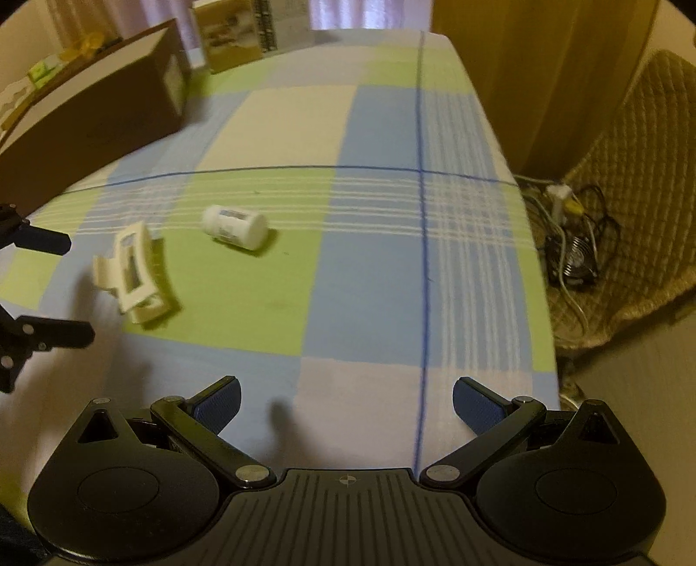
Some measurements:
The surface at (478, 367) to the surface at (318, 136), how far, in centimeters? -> 25.9
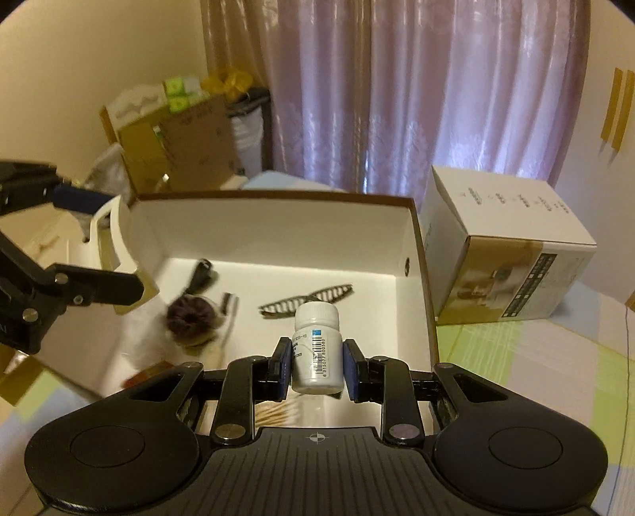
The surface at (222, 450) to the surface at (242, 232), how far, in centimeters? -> 31.7
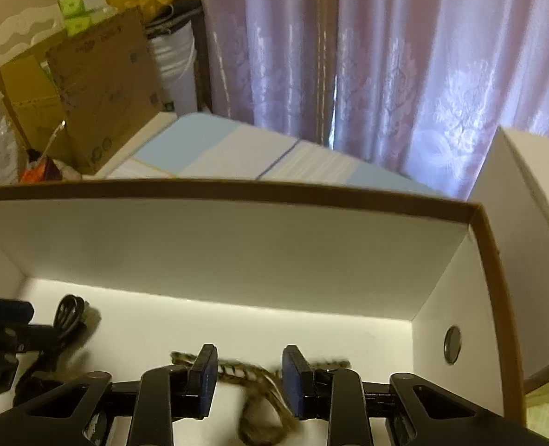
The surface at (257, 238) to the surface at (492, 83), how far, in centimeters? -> 108.3
